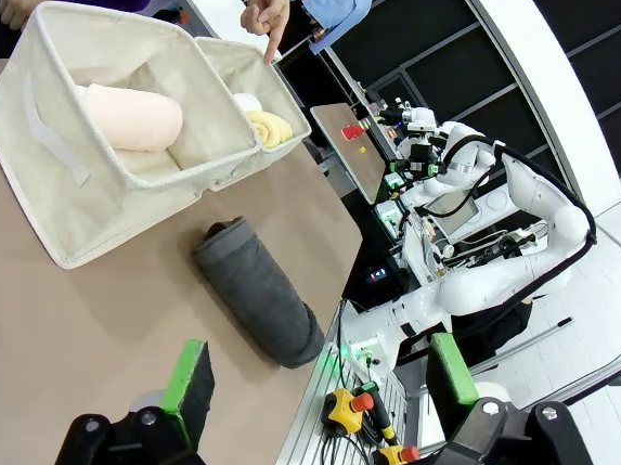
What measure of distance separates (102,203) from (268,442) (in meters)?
0.334

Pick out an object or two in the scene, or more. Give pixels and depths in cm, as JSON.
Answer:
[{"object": "pale pink towel", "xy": [132, 118], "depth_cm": 41.9}]

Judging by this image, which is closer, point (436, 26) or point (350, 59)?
point (436, 26)

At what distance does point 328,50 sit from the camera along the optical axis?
431.1cm

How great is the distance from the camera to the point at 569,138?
3726 mm

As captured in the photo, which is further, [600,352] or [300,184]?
[600,352]

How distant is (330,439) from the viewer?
30.18 inches

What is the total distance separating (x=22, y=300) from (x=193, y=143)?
1.083 ft

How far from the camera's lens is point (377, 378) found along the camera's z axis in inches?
40.73

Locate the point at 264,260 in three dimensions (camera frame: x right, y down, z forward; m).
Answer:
(-0.058, 0.036, 0.502)

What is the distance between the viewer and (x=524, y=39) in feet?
11.721

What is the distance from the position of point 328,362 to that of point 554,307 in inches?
121.47

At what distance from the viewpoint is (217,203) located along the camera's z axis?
60.4cm

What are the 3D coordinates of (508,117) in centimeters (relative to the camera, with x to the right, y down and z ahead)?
(230.3, -134.5, 405.2)

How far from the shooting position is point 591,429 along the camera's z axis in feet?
6.101

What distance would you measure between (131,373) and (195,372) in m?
0.265

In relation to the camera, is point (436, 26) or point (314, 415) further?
point (436, 26)

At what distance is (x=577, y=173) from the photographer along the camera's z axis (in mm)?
3799
